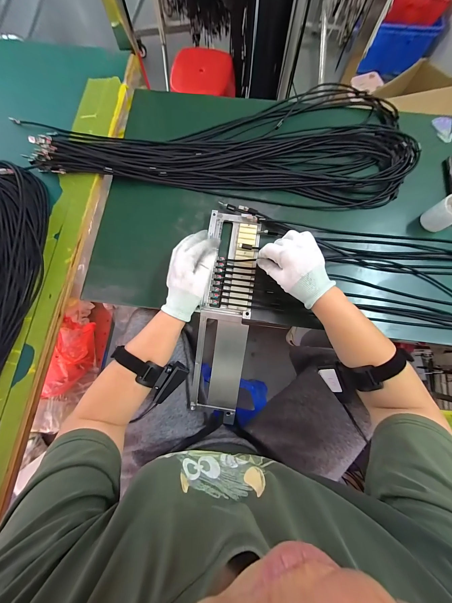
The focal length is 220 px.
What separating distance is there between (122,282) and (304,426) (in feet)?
1.43

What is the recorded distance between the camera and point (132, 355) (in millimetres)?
335

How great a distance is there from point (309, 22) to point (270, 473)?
2276mm

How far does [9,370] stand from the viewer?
0.36 m

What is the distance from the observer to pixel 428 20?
1.16 m

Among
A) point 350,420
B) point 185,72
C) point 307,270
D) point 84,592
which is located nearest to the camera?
point 84,592

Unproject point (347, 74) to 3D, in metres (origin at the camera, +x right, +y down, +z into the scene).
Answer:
(0.429, -0.803, 0.768)

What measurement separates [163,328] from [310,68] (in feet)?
6.92

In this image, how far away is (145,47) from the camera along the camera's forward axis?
4.552ft

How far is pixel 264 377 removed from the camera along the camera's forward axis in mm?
1122

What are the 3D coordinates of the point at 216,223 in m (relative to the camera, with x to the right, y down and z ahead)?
(-0.019, -0.151, 0.422)

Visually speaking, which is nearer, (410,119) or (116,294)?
(116,294)

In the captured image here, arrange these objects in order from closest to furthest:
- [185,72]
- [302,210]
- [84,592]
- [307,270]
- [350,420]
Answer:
[84,592]
[307,270]
[350,420]
[302,210]
[185,72]

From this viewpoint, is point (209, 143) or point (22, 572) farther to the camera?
point (209, 143)

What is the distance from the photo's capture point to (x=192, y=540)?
0.18m

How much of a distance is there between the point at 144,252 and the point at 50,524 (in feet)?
1.22

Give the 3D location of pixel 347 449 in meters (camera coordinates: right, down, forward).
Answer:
(0.211, 0.258, 0.377)

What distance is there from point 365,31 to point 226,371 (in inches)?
43.11

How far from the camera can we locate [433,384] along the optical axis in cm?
107.7

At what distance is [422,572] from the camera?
0.15 meters

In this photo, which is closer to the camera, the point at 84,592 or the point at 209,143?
the point at 84,592

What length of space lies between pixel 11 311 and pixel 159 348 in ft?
0.86

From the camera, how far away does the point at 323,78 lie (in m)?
1.11
